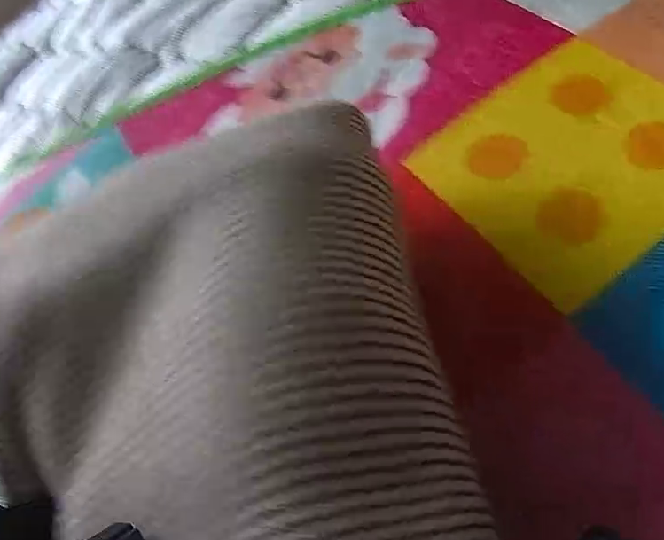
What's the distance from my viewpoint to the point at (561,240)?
20.6 centimeters
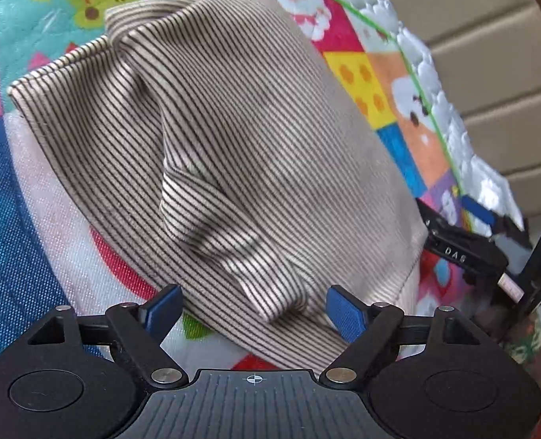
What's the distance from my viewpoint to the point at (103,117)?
12.3 centimeters
